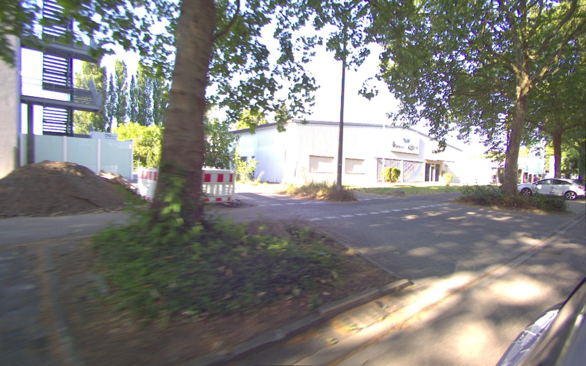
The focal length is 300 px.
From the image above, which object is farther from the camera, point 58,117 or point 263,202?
point 58,117

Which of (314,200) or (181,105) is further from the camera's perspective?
(314,200)

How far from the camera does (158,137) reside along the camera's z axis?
28205mm

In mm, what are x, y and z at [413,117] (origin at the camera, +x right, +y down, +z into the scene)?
(8233, -3975, 20109)

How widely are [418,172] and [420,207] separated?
84.3 feet

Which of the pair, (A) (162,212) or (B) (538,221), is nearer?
(A) (162,212)

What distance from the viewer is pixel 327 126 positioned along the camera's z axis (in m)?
25.5

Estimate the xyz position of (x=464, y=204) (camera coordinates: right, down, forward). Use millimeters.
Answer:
(8004, 1096, 13868)

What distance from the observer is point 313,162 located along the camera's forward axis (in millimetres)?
24592

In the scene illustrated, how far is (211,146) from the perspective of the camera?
71.7 ft

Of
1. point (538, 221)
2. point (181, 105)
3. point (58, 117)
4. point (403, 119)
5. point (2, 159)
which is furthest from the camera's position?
point (58, 117)

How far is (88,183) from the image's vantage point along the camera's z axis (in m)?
8.35

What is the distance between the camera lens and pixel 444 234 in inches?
298

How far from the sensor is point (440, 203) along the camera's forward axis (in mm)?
13681

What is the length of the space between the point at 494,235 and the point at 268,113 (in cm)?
678

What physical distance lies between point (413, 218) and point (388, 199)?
199 inches

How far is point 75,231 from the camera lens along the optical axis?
5.45 meters

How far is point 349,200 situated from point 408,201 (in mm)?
2938

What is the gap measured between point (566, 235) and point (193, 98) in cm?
1008

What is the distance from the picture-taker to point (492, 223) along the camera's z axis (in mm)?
9497

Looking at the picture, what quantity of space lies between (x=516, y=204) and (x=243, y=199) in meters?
12.1

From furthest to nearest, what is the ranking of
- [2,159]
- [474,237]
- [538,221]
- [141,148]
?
[141,148] → [2,159] → [538,221] → [474,237]

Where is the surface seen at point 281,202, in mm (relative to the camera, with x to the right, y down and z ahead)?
(-304, 837, 11671)
